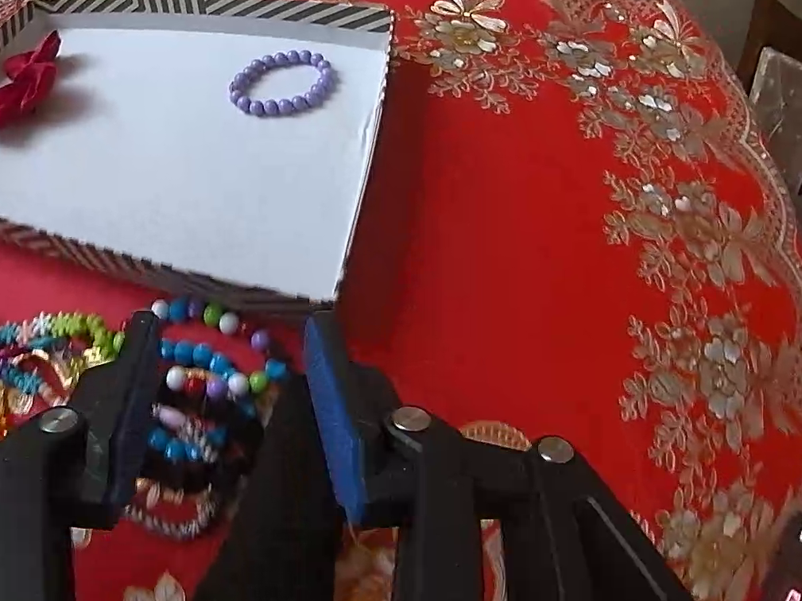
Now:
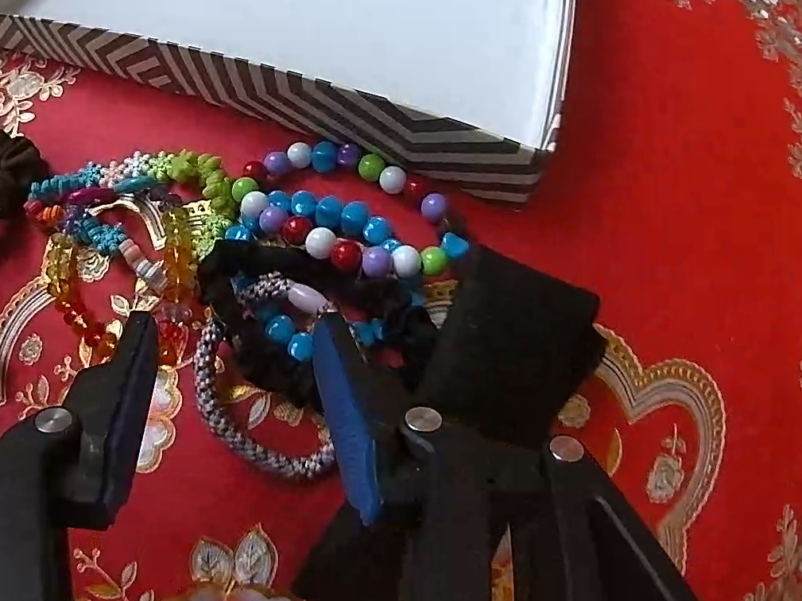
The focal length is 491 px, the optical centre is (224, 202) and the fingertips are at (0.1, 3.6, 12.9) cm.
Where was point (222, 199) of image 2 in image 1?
[107, 348]
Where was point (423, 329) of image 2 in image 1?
[253, 431]
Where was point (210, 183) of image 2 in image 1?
[97, 337]
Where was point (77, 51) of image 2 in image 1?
out of view
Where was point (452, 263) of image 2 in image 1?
[273, 382]
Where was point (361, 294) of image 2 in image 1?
[208, 411]
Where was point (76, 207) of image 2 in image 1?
[2, 361]
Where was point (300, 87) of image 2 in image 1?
[152, 267]
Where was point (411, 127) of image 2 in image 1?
[232, 292]
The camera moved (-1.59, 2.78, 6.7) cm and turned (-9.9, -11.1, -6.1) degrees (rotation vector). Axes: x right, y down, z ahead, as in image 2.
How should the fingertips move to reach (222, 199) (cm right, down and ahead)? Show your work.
In image 1: (107, 348)
Lens distortion: too large to triangulate
Estimated depth ≈ 17.4 cm
Right of the camera = (x − centre x) × depth ÷ focal length = (222 − 224) × 17.4 ÷ 491 = -0.1 cm
Down from the camera = (y − centre y) × depth ÷ focal length = (199 − 202) × 17.4 ÷ 491 = -0.1 cm
From the fingertips = (right, down, depth) − fingertips = (-0.1, -0.1, 17.4) − (0.1, 3.6, 12.9) = (-0.2, -3.7, 4.5) cm
Would the fingertips close on that exact spot? no
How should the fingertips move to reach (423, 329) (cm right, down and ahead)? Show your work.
In image 1: (253, 431)
Lens distortion: too large to triangulate
Estimated depth ≈ 12.9 cm
Right of the camera ≈ 5.7 cm
Down from the camera ≈ 3.6 cm
From the fingertips = (right, down, depth) − fingertips = (5.7, 3.6, 12.9) − (0.1, 3.6, 12.9) = (5.6, 0.0, 0.0) cm
Would the fingertips close on that exact spot? no
